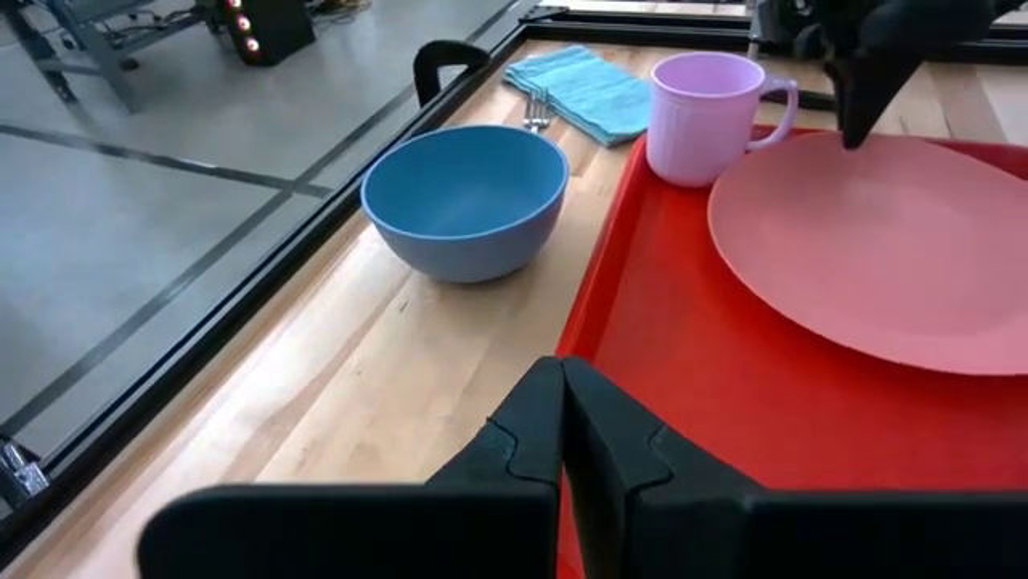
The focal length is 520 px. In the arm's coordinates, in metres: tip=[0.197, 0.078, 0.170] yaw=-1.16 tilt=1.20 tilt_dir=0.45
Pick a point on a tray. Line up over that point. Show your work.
Tray: pixel (675, 370)
Spot straight below the gripper: below the image
Gap right in the image ≈ 0.071 m
Gap up in the image ≈ 0.148 m
Image right, in the arm's axes = (cos(yaw), sin(yaw)) = (cos(-1.16), sin(-1.16)) = (0.399, -0.917)
Image up, in the arm's axes = (-sin(yaw), cos(yaw)) = (0.917, 0.399)
Move = gap right · image right + gap up · image up = 0.071 · (0.399, -0.917) + 0.148 · (0.917, 0.399) = (0.164, -0.006) m
New position = tip + move = (0.197, 0.078) + (0.164, -0.006) = (0.361, 0.072) m
Distance to move = √(0.164² + (-0.006)²) = 0.164 m
Lined up before the move (within 0.02 m)? 0.164 ≥ 0.02, so no
